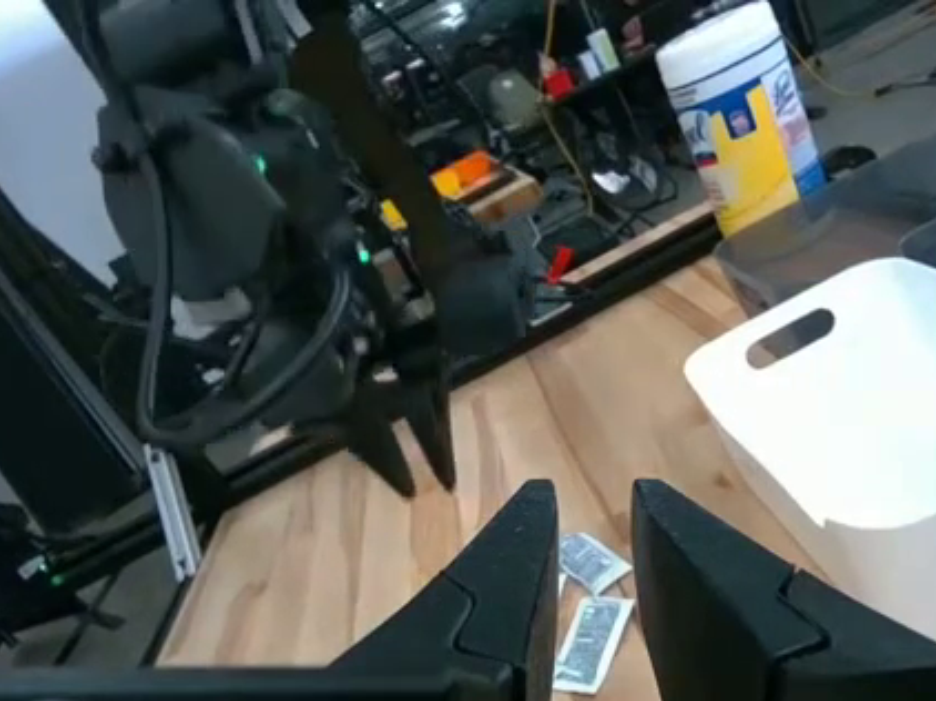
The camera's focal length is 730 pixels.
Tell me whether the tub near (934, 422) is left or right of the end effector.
right

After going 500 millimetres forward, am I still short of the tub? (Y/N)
N.

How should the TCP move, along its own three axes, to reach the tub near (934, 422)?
Right by 203 millimetres, down by 93 millimetres and forward by 269 millimetres.

